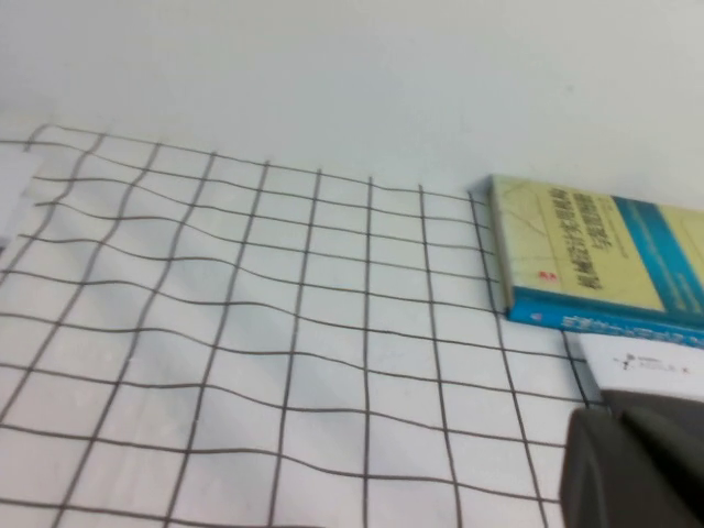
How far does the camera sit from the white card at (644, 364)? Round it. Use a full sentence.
The picture puts the white card at (644, 364) at a depth of 46 cm.
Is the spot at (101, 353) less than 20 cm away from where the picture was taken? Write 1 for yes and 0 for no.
0
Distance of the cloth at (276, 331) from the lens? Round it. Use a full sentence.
The cloth at (276, 331) appears at a camera distance of 43 cm.
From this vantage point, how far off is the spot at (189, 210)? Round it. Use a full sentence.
The camera sees the spot at (189, 210) at a depth of 52 cm.
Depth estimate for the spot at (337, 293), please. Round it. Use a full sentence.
From the lens, the spot at (337, 293) is about 48 cm away.
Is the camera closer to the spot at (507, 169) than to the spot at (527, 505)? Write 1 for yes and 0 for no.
0
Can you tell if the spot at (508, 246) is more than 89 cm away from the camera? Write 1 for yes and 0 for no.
0
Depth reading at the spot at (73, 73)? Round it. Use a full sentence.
From the viewpoint of this photo, the spot at (73, 73) is 56 cm away.
